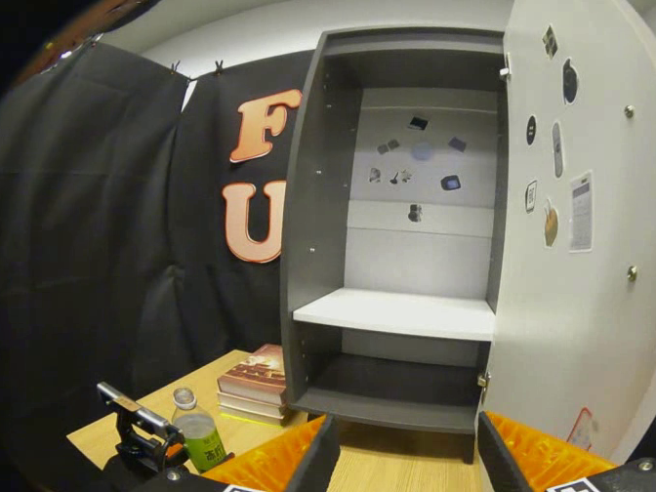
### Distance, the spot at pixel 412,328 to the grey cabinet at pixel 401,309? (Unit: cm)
about 10.4 cm

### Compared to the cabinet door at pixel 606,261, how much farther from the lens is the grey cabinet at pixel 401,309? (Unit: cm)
about 43.4 cm

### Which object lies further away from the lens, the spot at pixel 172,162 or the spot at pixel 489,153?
the spot at pixel 172,162

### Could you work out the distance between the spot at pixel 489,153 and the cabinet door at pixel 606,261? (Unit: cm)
about 62.0 cm

